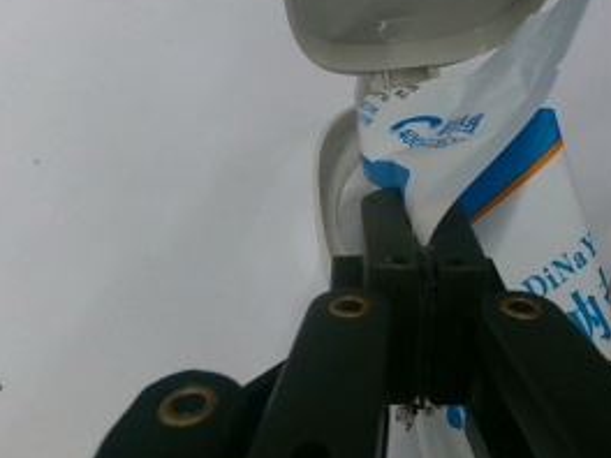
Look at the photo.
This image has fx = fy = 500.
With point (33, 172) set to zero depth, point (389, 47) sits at -11.6 centimeters.
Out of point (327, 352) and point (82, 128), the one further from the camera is point (82, 128).
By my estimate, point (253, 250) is 26.6 centimeters from the camera.
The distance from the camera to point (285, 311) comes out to 25.9 centimeters.
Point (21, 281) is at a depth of 27.0 centimeters.
